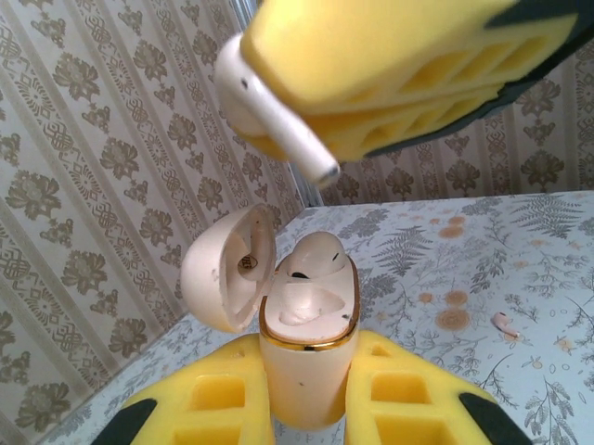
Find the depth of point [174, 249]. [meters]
0.691 meters
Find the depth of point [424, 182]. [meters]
0.810 meters
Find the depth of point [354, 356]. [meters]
0.074 meters
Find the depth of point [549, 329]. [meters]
0.381 meters
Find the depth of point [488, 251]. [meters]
0.534 meters
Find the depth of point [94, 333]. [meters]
0.573 meters
